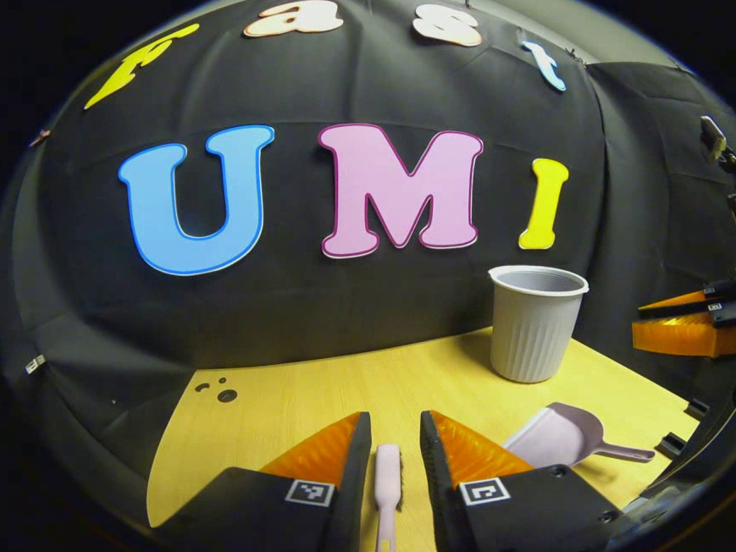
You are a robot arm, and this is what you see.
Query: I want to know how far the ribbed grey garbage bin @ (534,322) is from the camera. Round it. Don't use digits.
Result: Forty-six centimetres
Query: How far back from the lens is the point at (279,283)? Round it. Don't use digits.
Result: Fifty-five centimetres
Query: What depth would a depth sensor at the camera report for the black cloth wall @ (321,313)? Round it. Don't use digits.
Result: Sixty-one centimetres
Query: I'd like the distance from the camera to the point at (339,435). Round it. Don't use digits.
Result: Ten centimetres
